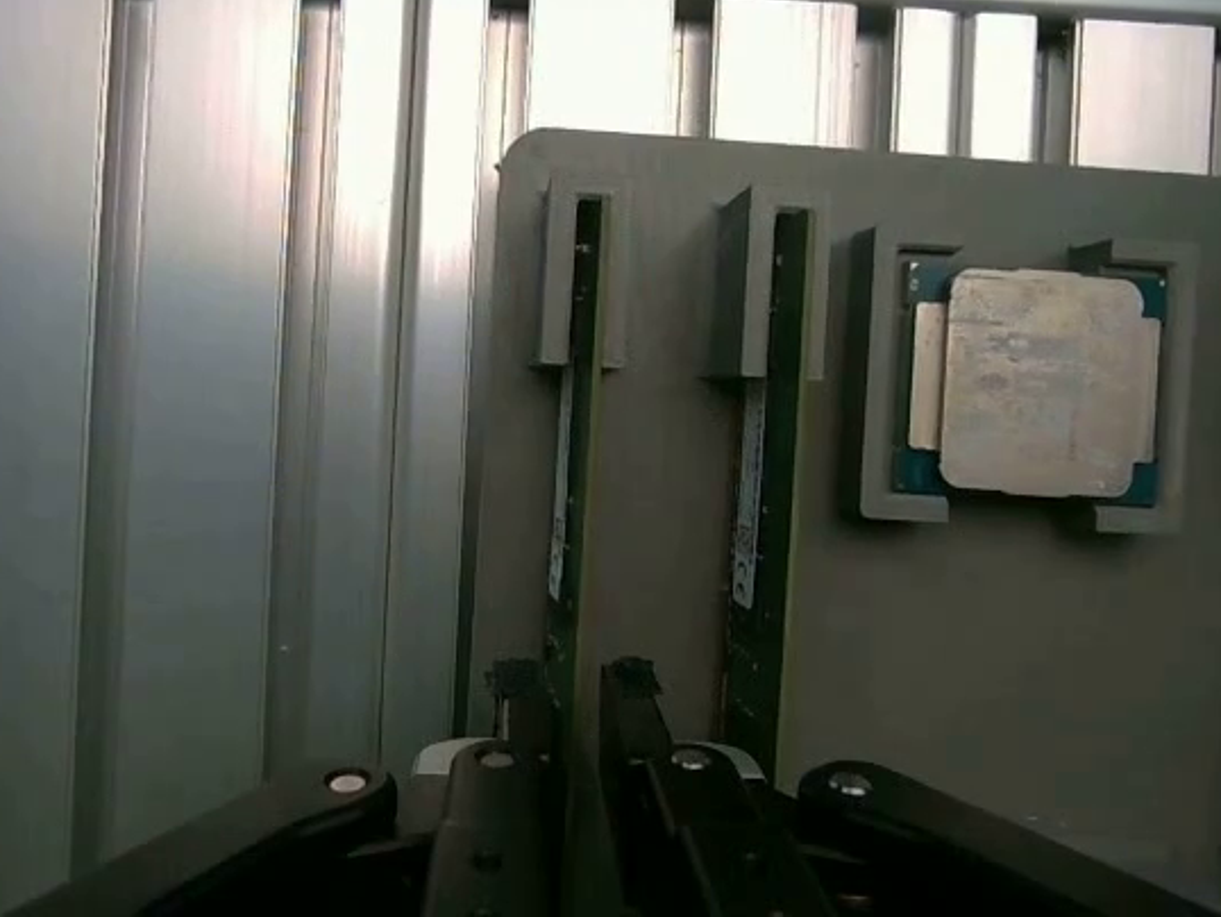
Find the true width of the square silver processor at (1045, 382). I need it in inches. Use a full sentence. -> The real-world width of the square silver processor at (1045, 382) is close to 1.7 inches.
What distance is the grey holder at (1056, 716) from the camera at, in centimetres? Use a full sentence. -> The distance from the camera to the grey holder at (1056, 716) is 18.4 centimetres.
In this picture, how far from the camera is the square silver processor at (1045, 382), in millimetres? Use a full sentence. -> The square silver processor at (1045, 382) lies at roughly 171 millimetres from the camera.
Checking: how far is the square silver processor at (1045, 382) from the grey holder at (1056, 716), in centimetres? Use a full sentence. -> The vector from the square silver processor at (1045, 382) to the grey holder at (1056, 716) has a length of 7.2 centimetres.
